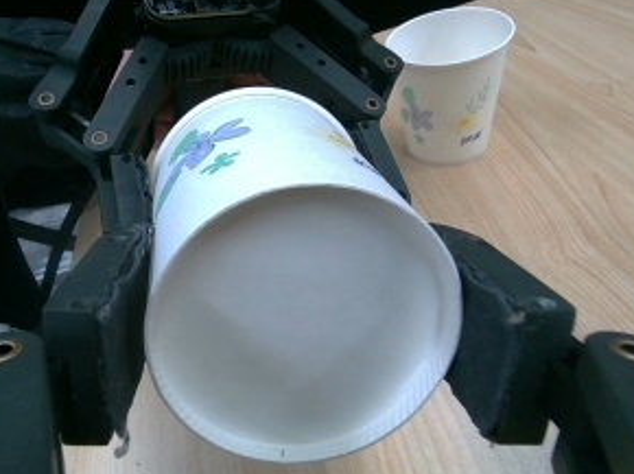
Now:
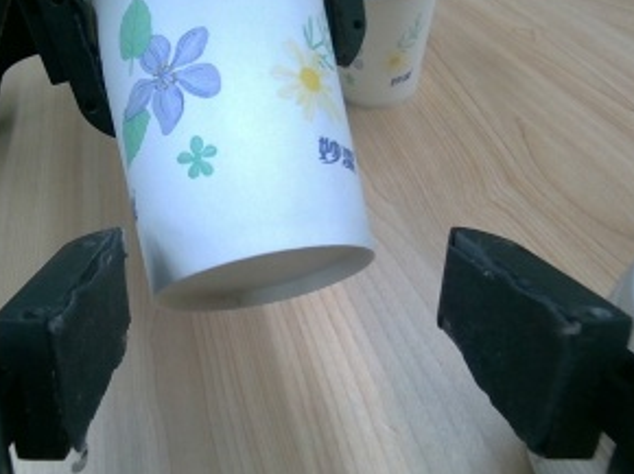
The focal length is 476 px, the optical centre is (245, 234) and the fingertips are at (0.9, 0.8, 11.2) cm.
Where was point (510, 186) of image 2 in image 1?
[590, 244]
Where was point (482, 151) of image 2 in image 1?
[558, 208]
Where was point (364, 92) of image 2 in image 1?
[434, 151]
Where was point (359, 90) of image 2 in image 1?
[430, 149]
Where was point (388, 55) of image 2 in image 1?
[457, 117]
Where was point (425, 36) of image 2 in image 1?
[494, 97]
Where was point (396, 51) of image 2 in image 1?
[466, 113]
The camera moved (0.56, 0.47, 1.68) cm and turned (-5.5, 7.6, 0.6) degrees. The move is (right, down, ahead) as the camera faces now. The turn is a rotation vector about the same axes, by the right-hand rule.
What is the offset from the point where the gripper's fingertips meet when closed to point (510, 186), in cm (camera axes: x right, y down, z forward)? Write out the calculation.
In image 1: (590, 244)
Lens distortion: small, but there's too little parallax to triangulate reliably
Depth: about 25.2 cm
Right of the camera: about 14.2 cm
Down from the camera: about -2.6 cm
From the fingertips = (right, down, depth) - fingertips = (14.2, -2.6, 25.2) - (0.9, 0.8, 11.2) = (13.3, -3.4, 14.0) cm
Would the fingertips close on that exact spot? no
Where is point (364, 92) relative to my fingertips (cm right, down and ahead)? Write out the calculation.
In image 1: (434, 151)
Lens distortion: small
With the camera's turn undone = (434, 151) rotated by (5.5, -7.6, -0.6) degrees = (366, 106)
Disparity in y = 106 - 92 = 14 px
Pixels from centre = 106 - 234 = -128 px
Depth = (focal length * move down - pixels from centre * move ahead) / disparity = (476 * 0.47 - (-128) * 1.68) / 14 = (223.72 - (-215.04)) / 14 = 438.76 / 14 = 31.3 cm
Right of the camera = (x - centre x) * depth / focal length = (364 - 245) * 31.3 / 476 = 7.8 cm
Down from the camera = (y - centre y) * depth / focal length = (92 - 234) * 31.3 / 476 = -9.3 cm
From the fingertips = (right, down, depth) - fingertips = (7.8, -9.3, 31.3) - (0.9, 0.8, 11.2) = (6.9, -10.1, 20.1) cm
Would the fingertips close on that exact spot? no
